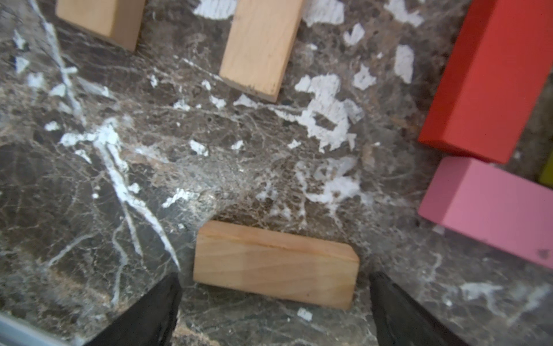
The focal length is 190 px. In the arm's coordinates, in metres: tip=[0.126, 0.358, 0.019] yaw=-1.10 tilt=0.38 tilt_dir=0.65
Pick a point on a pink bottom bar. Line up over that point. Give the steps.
Pink bottom bar: at (482, 202)
Where the gripper would land: (275, 284)
Offset right in the picture ≈ 0.086 m
Offset up in the picture ≈ 0.041 m
Picture right, in the arm's axes = (cos(yaw), sin(yaw)) = (cos(-1.10), sin(-1.10)) = (0.454, -0.891)
Picture up, in the arm's axes = (-sin(yaw), cos(yaw)) = (0.891, 0.454)
Move = offset right × picture right + offset up × picture up = 0.086 × (0.454, -0.891) + 0.041 × (0.891, 0.454) = (0.076, -0.058) m
Target = tip + move = (0.126, 0.358) + (0.076, -0.058) = (0.202, 0.300) m
Length of the move = √(0.076² + (-0.058)²) = 0.096 m
Already lined up (within 0.02 m)? 0.096 ≥ 0.02, so no
